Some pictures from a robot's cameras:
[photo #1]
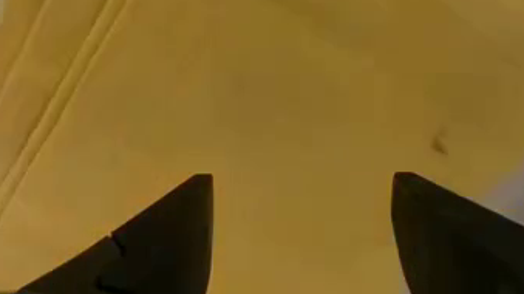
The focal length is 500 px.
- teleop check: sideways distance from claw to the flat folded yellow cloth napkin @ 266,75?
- 0.007 m to the left
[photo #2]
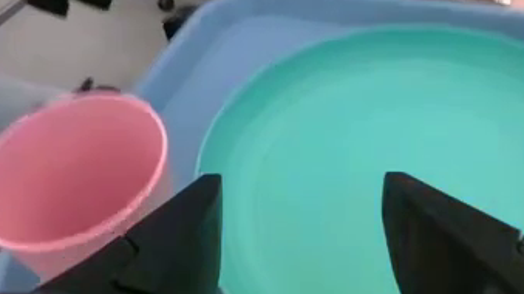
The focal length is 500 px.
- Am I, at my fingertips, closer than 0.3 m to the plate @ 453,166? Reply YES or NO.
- YES
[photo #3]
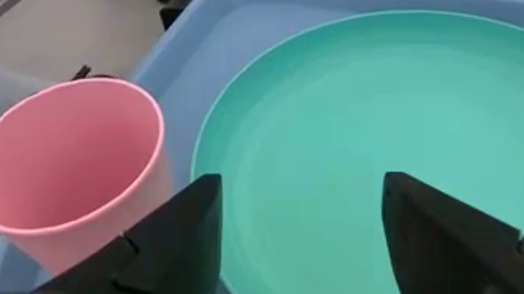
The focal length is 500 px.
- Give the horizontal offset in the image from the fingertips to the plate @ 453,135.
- 0.113 m to the right
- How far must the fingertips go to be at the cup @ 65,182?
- 0.177 m
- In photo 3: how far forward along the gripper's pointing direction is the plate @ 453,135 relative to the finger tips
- 0.186 m
